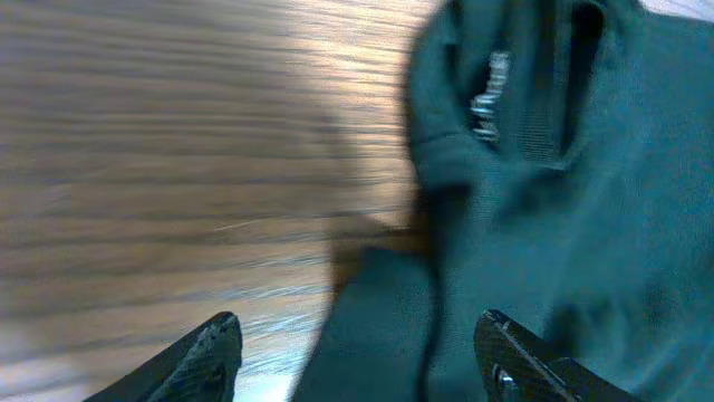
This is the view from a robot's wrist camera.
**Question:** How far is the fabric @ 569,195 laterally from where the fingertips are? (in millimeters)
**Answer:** 111 mm to the right.

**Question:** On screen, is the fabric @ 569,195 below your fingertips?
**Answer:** No.

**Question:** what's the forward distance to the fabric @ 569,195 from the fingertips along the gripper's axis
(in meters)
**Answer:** 0.101 m.

